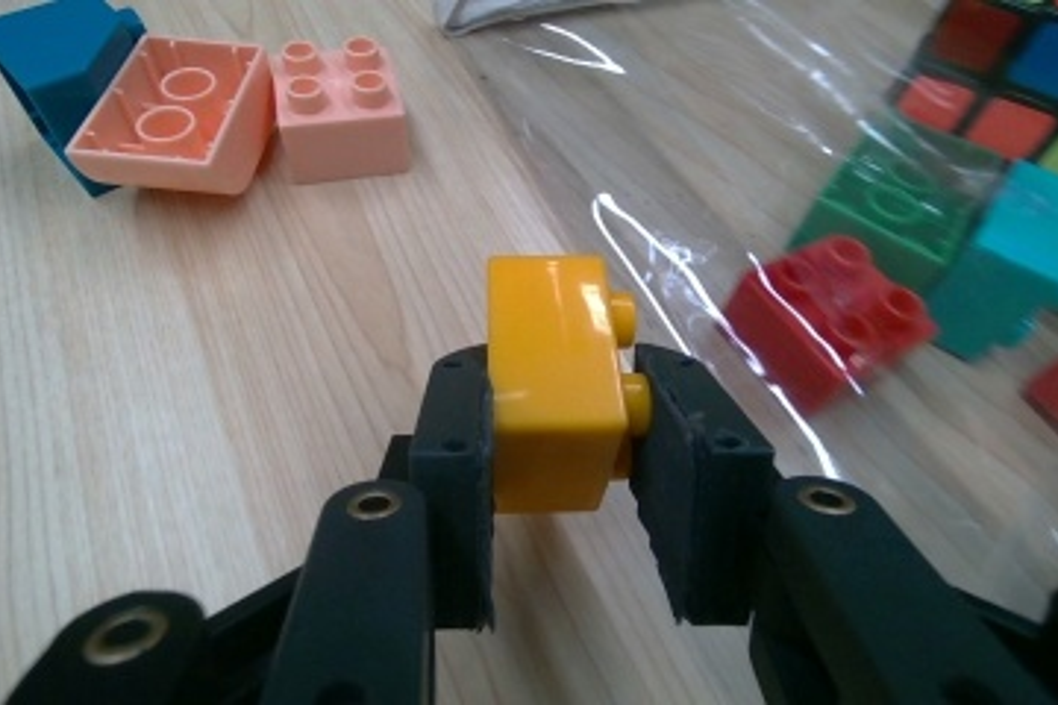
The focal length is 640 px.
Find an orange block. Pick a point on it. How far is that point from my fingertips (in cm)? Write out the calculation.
Where the fingertips would meet: at (561, 390), depth ≈ 11.2 cm
Orange block: at (336, 86), depth ≈ 16.6 cm
Ahead = object depth - fingertip depth = 16.6 - 11.2 = 5.4 cm
Right of the fingertips ≈ -5.4 cm
Down from the fingertips ≈ -7.6 cm
Distance = √(ahead² + right² + down²) = √(5.4² + (-5.4)² + (-7.6)²) = 10.8 cm
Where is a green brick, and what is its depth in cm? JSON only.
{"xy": [903, 198], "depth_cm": 15.5}
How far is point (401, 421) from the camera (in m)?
0.137
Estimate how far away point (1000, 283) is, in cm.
13.8
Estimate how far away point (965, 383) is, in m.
0.154
